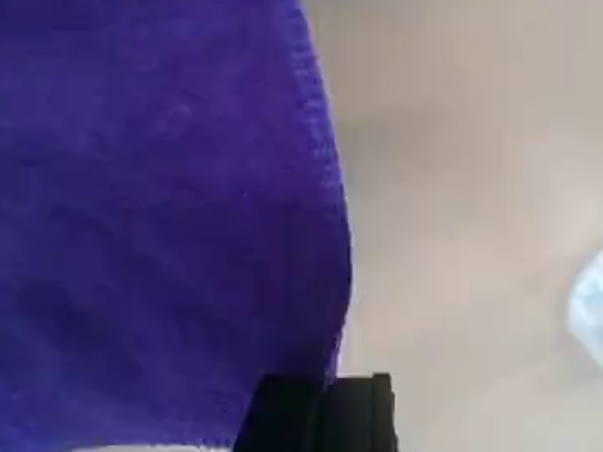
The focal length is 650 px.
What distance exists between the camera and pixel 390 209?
262 millimetres

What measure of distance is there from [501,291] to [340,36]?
18.0 cm

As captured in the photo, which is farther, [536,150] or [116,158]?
[536,150]

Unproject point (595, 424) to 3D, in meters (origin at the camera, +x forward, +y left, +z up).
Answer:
(0.490, -0.229, -0.155)

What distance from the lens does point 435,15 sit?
21.1 cm

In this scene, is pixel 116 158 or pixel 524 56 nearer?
pixel 116 158

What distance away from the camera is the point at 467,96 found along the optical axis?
238 millimetres

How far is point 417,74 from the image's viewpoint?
22.4cm

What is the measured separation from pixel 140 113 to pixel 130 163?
0.62 inches

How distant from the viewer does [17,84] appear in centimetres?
18.0

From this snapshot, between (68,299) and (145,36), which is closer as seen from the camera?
(145,36)

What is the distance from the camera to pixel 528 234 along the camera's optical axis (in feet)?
0.998

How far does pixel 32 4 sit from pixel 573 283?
0.293 metres

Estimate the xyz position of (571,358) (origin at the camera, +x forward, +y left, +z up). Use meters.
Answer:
(0.404, -0.173, -0.085)

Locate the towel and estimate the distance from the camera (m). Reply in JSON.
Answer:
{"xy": [76, 145], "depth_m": 0.189}

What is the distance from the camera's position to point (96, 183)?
0.634ft

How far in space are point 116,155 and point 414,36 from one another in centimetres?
10.3

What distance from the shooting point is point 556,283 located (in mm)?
341
